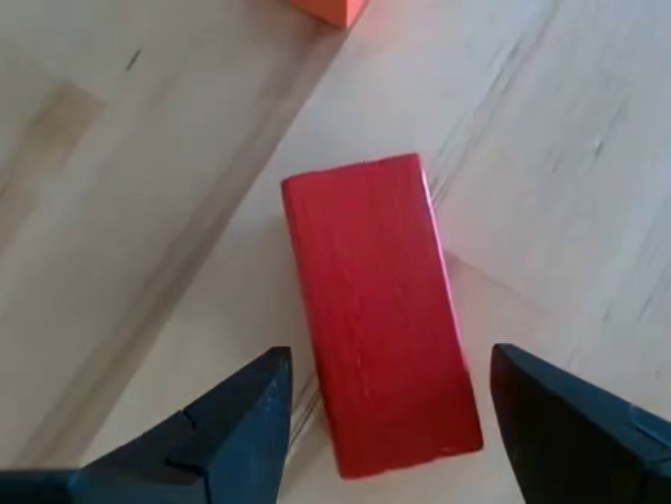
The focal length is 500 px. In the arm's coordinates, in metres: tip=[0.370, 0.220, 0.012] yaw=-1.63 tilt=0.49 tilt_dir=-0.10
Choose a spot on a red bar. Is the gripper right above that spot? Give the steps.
Red bar: at (379, 309)
Where the gripper would land: (398, 364)
Offset right in the image ≈ -0.006 m
Offset up in the image ≈ 0.012 m
Image right, in the arm's axes = (cos(yaw), sin(yaw)) = (cos(-1.63), sin(-1.63)) = (-0.059, -0.998)
Image up, in the arm's axes = (-sin(yaw), cos(yaw)) = (0.998, -0.059)
Move = offset right × image right + offset up × image up = -0.006 × (-0.059, -0.998) + 0.012 × (0.998, -0.059) = (0.012, 0.005) m
Goal = tip + move = (0.370, 0.220) + (0.012, 0.005) = (0.382, 0.225) m
Distance to move = √(0.012² + 0.005²) = 0.013 m
Lined up (within 0.02 m)? 0.013 < 0.02, so yes
